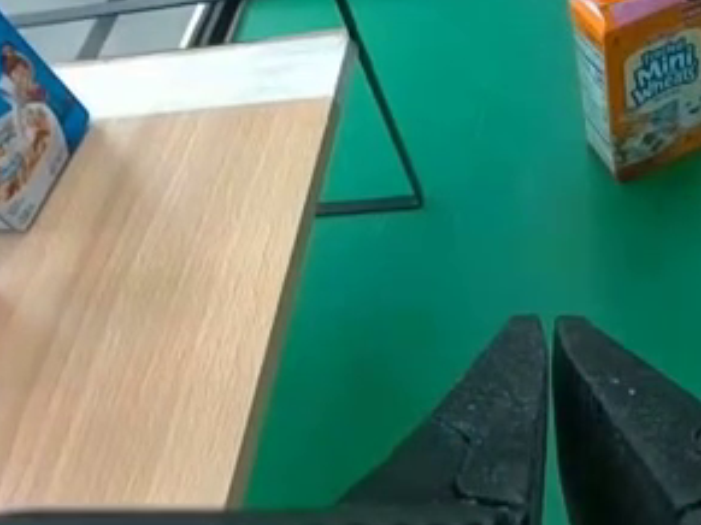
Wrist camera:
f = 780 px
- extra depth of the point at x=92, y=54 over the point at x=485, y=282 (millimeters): 1853
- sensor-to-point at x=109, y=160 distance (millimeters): 398
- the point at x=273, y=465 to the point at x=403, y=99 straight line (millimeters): 278
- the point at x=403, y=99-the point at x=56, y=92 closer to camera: point at x=56, y=92
